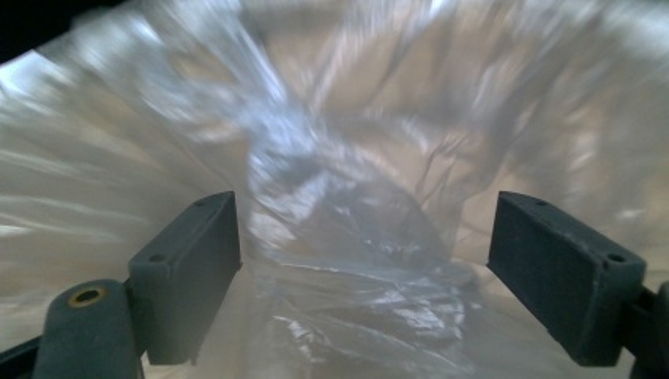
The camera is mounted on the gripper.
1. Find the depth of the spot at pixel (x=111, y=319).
5.7 cm
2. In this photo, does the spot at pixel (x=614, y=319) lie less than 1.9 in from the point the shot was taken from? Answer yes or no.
no
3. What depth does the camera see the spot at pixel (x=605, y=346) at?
6.9 cm
